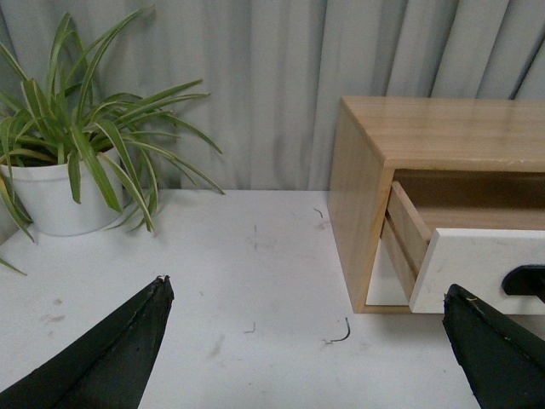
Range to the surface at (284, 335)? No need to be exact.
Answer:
The camera is 40 cm from the surface at (284, 335).
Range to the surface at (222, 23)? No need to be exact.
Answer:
The camera is 54 cm from the surface at (222, 23).
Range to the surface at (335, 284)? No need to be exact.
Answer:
The camera is 47 cm from the surface at (335, 284).
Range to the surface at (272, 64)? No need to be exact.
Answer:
The camera is 56 cm from the surface at (272, 64).
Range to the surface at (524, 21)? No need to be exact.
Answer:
The camera is 50 cm from the surface at (524, 21).
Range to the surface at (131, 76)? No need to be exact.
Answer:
The camera is 58 cm from the surface at (131, 76).
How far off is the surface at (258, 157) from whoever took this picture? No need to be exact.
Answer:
Close to 67 cm.
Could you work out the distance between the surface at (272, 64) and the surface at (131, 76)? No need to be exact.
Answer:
My estimate is 24 cm.
